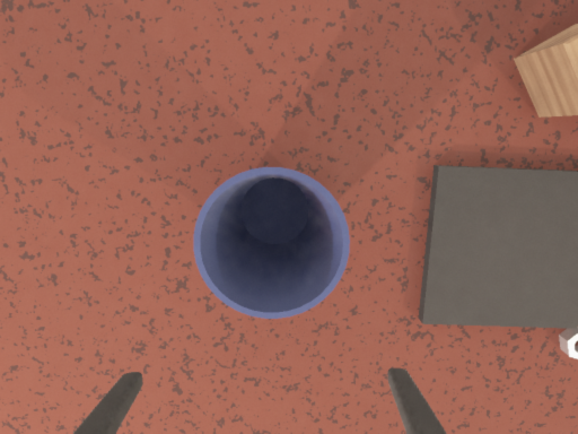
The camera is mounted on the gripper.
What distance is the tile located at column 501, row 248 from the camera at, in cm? ~28.4 cm.
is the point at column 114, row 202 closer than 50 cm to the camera Yes.
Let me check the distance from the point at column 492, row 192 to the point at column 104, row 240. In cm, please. ~25.2 cm.
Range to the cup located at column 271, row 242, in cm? ~28.6 cm.
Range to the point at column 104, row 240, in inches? ~11.4 in.
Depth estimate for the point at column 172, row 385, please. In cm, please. ~30.9 cm.
